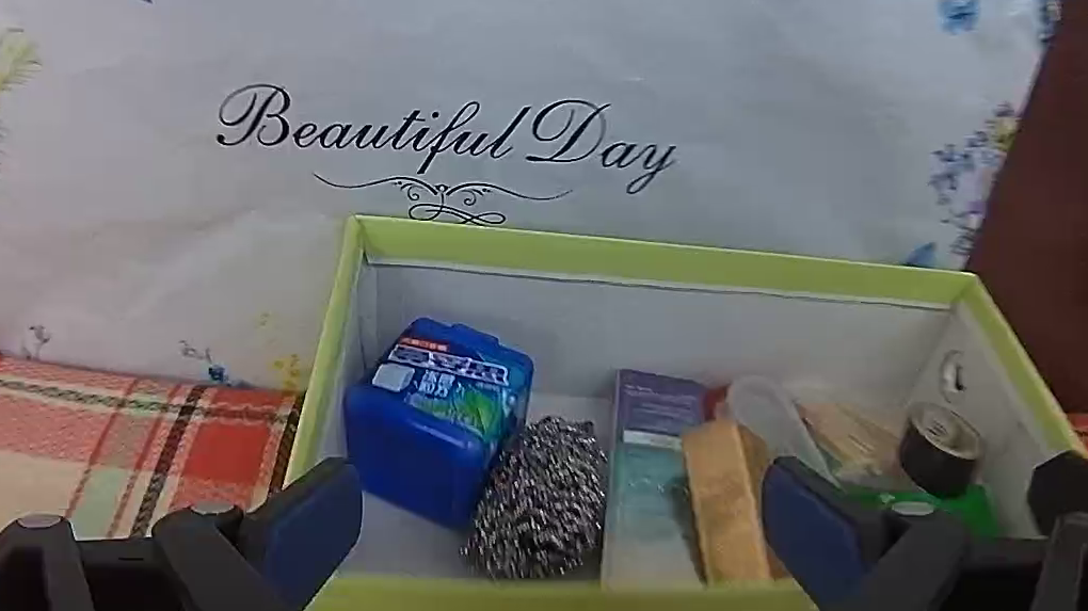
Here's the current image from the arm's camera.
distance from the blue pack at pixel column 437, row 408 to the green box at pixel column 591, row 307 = 0.086 meters
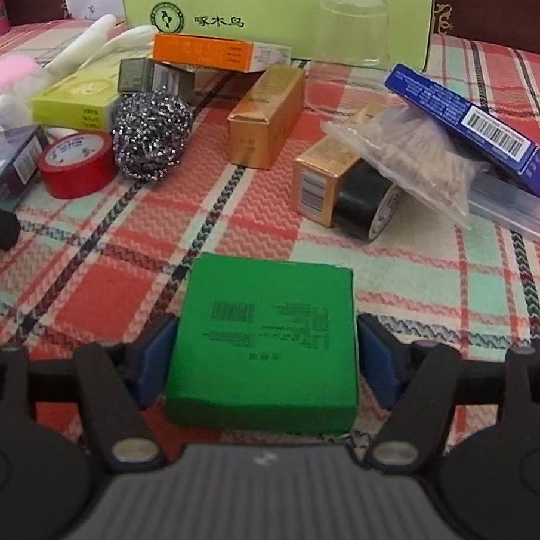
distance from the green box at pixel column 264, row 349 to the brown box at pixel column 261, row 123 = 0.138 meters
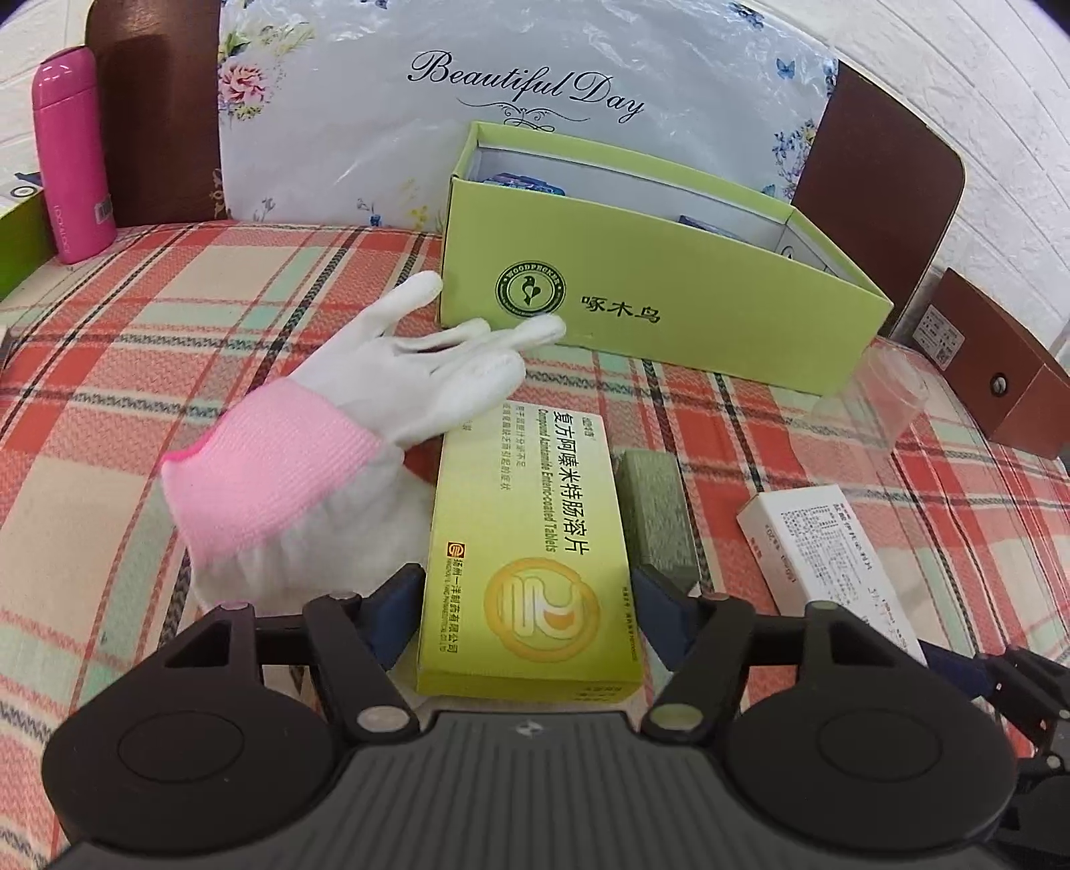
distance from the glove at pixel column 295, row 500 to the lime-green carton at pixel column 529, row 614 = 0.080 meters
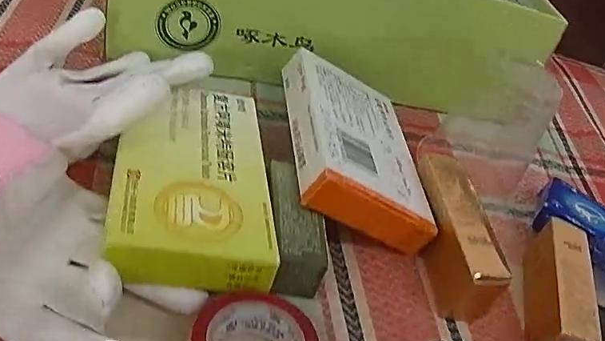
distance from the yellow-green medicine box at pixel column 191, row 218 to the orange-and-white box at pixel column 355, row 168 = 0.078 meters
